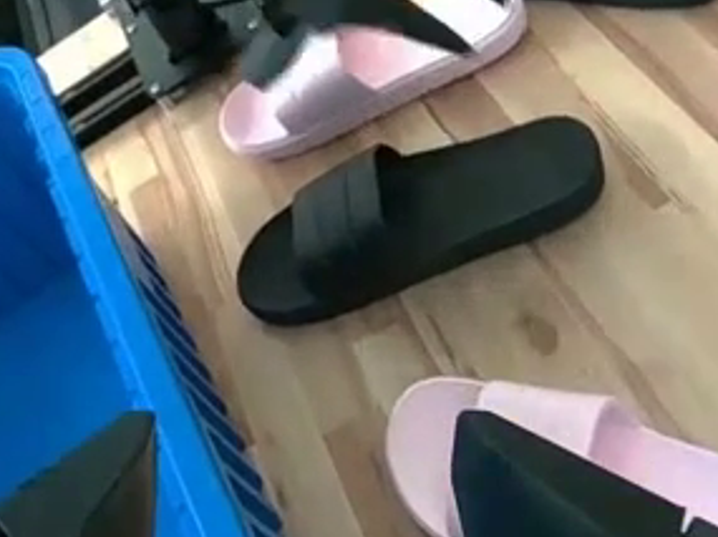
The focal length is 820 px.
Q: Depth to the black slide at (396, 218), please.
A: 55.3 centimetres
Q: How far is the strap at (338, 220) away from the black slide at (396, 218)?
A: 4.3 centimetres
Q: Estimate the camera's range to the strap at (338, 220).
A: 54.1 centimetres
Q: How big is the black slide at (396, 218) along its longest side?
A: 25.4 centimetres
